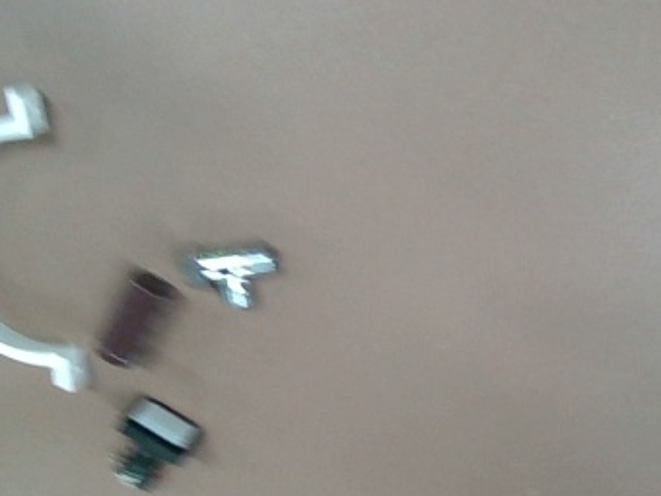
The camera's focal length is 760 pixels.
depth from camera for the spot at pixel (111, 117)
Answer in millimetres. 509mm.
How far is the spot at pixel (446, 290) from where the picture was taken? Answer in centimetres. 49.5cm.
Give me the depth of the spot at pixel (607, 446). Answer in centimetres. 49.8cm.
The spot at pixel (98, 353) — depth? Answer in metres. 0.518m.
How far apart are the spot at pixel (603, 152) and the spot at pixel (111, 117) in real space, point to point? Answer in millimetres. 314mm.
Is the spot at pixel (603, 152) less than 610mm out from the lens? Yes.
